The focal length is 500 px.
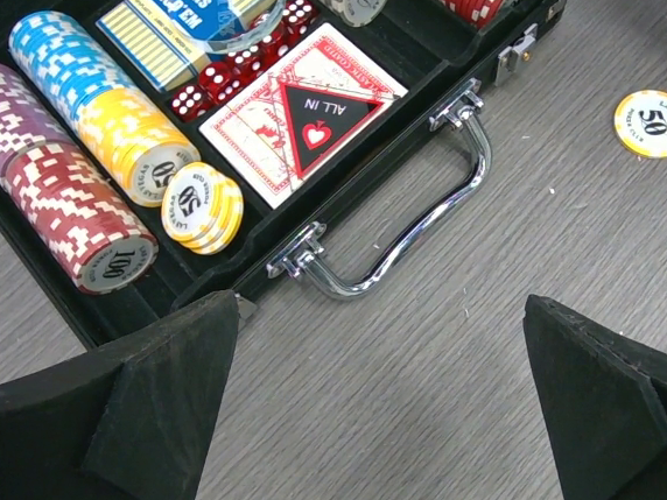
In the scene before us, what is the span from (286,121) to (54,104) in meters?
0.122

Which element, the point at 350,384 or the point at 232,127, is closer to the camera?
the point at 350,384

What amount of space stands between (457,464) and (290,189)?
5.82 inches

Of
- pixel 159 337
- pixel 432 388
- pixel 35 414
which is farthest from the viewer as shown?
pixel 432 388

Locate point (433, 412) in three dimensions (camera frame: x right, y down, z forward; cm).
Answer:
(4.6, 7.5, 22.9)

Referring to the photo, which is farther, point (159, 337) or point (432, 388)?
point (432, 388)

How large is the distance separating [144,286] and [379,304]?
11.9cm

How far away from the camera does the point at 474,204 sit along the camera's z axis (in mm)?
255

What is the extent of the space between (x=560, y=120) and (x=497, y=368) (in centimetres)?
13.7

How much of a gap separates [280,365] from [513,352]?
0.112 meters

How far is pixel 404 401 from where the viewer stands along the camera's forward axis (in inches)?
9.19

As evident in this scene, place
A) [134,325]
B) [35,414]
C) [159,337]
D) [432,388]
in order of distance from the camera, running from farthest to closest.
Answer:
[134,325]
[432,388]
[159,337]
[35,414]

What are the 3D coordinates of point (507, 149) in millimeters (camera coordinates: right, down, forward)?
(93, -54, 260)

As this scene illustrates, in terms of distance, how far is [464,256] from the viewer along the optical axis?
9.75 inches

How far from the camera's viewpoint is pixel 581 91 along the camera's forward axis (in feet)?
0.860

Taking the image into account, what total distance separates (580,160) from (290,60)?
0.530 ft

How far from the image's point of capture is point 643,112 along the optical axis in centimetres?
24.9

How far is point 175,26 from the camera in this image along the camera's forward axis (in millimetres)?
283

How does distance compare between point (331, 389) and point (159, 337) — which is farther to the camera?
point (331, 389)

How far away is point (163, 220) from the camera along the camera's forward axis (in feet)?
0.852

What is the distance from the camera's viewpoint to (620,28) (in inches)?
10.58

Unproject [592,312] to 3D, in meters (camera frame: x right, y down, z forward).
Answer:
(0.124, 0.030, 0.228)

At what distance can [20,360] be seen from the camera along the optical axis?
0.903 feet
